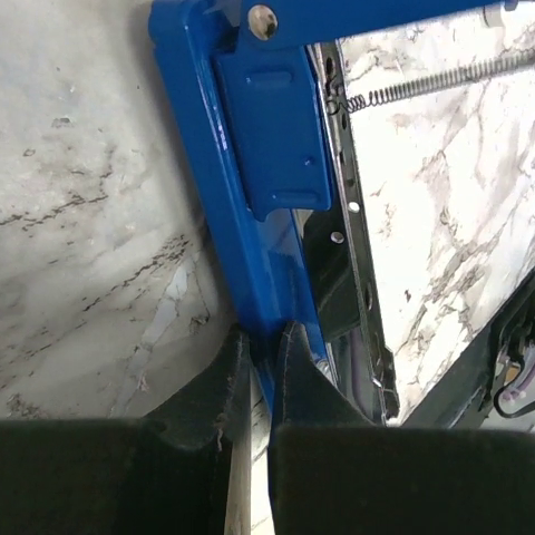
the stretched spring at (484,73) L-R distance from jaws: right: 10 centimeters
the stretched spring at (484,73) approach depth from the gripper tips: 14 centimeters
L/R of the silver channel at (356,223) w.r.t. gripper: right
